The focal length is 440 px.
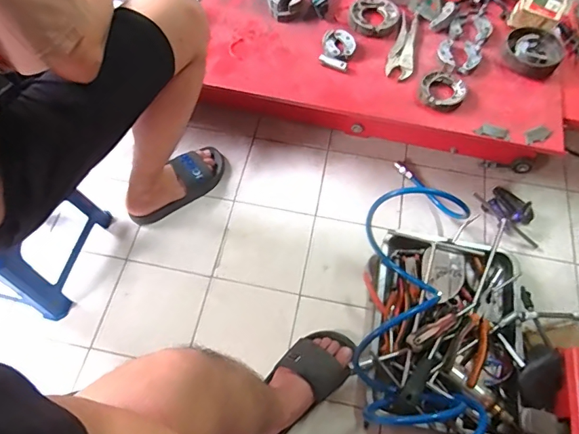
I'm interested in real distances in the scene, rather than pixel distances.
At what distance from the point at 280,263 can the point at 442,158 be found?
1.672 feet

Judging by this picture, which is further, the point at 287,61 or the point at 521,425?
the point at 287,61

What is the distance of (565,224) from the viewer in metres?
1.061

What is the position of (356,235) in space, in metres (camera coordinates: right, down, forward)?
(0.161, 0.044, 1.042)

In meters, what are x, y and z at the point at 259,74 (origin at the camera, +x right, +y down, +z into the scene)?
(-0.073, -0.342, 1.048)

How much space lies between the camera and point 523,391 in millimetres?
863

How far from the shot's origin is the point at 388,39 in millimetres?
1086

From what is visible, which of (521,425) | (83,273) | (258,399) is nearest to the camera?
(258,399)

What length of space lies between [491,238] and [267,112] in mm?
646

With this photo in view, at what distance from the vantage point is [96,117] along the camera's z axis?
0.650 metres

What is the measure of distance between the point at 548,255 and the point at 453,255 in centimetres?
26.8

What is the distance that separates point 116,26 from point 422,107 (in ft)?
2.137

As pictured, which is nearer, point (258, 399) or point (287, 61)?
point (258, 399)

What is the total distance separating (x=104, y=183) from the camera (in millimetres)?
1124

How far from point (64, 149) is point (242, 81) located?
1.665ft

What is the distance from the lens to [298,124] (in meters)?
1.171

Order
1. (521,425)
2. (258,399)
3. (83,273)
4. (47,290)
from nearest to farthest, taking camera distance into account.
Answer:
(258,399) → (521,425) → (47,290) → (83,273)

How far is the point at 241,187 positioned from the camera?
1.099 m

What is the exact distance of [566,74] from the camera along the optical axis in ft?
3.468

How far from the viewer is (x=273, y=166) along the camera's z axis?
113.4 cm

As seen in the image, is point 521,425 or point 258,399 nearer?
point 258,399

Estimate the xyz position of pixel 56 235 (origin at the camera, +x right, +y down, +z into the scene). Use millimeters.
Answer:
(-564, 44, 1051)

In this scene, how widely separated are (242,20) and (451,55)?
53.2 centimetres
